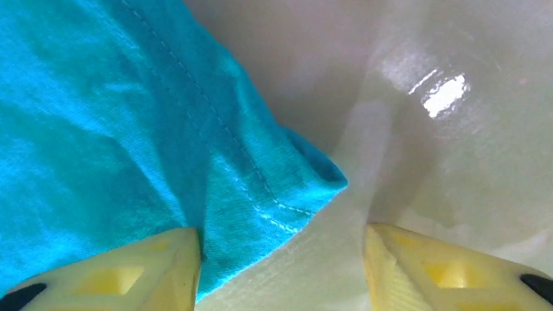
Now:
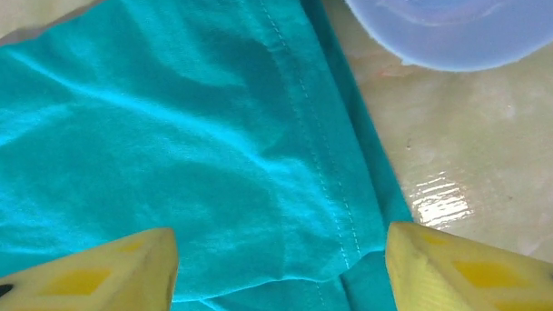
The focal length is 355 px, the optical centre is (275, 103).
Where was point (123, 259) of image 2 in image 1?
on the gripper
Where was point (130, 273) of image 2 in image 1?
on the gripper
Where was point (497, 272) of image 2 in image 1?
on the gripper
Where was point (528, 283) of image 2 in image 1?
on the gripper
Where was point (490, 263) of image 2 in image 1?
on the gripper
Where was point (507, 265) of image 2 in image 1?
on the gripper
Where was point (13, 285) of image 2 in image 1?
on the gripper
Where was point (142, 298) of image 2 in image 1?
on the gripper
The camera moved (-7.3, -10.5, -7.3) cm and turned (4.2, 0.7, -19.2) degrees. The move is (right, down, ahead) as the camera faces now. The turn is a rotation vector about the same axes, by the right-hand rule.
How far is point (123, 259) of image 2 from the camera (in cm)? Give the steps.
Match in image 1: it moves with the camera, so can't triangulate
Depth ≈ 7.3 cm
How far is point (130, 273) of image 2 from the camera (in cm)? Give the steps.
Match in image 1: it moves with the camera, so can't triangulate
Depth ≈ 6.8 cm
